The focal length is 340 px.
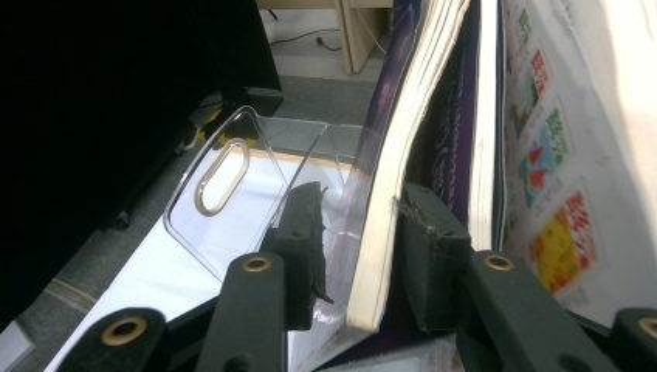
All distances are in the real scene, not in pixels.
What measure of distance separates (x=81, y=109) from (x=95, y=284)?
0.605 meters

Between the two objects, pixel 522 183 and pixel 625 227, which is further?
pixel 522 183

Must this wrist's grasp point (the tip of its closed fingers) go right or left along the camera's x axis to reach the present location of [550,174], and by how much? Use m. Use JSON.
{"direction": "right", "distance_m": 0.058}

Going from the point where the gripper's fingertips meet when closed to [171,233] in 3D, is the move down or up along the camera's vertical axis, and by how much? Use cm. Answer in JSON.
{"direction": "down", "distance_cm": 3.0}

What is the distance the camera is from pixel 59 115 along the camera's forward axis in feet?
3.383

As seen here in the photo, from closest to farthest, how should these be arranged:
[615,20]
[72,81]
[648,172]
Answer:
[648,172] < [615,20] < [72,81]

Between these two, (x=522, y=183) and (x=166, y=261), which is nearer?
(x=522, y=183)

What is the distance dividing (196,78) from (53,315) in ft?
3.385

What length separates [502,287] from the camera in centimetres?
6.0

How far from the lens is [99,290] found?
116.2 cm

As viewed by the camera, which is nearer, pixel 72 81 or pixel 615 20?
pixel 615 20

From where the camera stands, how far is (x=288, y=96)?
171.1 centimetres

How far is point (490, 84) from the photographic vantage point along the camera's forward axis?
11.4 centimetres

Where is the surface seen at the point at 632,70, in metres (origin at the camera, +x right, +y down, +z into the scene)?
(0.074, -0.028, 0.081)

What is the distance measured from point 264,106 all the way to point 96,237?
89.6 cm

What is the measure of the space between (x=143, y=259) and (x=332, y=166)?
271 millimetres

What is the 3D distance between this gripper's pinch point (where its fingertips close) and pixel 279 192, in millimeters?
322

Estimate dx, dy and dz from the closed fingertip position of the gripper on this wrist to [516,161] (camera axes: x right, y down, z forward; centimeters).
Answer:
(6.5, -1.6, 1.9)

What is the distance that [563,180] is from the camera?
0.094 meters

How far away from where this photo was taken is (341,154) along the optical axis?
31.9cm

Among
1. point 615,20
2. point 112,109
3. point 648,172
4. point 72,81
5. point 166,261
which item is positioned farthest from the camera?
point 112,109

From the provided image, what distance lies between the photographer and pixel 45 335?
1089 mm

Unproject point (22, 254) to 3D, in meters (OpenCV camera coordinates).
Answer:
(-0.951, 0.213, 1.041)

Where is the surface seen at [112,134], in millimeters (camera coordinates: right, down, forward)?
(-774, -189, 1201)

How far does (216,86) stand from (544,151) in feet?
5.444

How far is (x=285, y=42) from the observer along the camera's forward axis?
6.808 ft

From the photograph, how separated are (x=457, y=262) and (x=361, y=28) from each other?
1.748 metres
